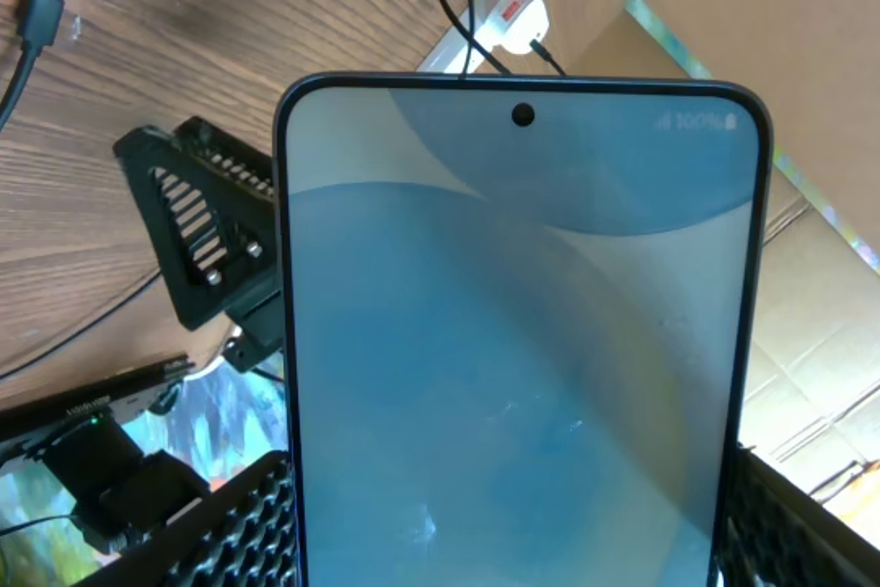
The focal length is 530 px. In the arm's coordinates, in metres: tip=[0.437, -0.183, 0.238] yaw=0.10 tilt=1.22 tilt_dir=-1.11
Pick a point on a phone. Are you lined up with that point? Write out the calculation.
Phone: pixel (522, 214)
Going straight down, the gripper lands at: (488, 481)
Error right in the image ≈ 0.035 m
Error up in the image ≈ 0.018 m
Image right, in the arm's axes = (cos(yaw), sin(yaw)) = (cos(0.10), sin(0.10)) = (0.995, 0.100)
Image up, in the arm's axes = (-sin(yaw), cos(yaw)) = (-0.100, 0.995)
Move = error right · image right + error up · image up = 0.035 · (0.995, 0.100) + 0.018 · (-0.100, 0.995) = (0.033, 0.021) m
Target = tip + move = (0.437, -0.183) + (0.033, 0.021) = (0.470, -0.162) m
Distance to move = √(0.033² + 0.021²) = 0.039 m
Lined up (within 0.02 m)? 0.039 ≥ 0.02, so no
